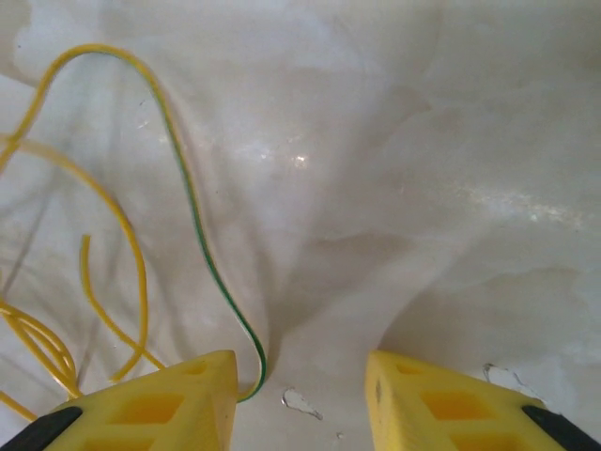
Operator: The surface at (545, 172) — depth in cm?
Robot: That's 7.7 cm.
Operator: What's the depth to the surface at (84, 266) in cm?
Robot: The surface at (84, 266) sits about 10.2 cm away.
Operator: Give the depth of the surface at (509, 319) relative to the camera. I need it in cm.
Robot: It's 8.5 cm away.
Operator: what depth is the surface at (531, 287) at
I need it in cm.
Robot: It's roughly 8.2 cm from the lens.
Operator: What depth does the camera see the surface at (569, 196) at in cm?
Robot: Roughly 7.7 cm from the viewpoint.
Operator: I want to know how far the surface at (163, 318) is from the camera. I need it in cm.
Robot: Depth: 10.1 cm.
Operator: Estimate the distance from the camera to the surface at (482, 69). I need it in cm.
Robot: Maybe 7.5 cm.
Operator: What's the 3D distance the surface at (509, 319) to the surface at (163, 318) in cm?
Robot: It's about 8.7 cm.
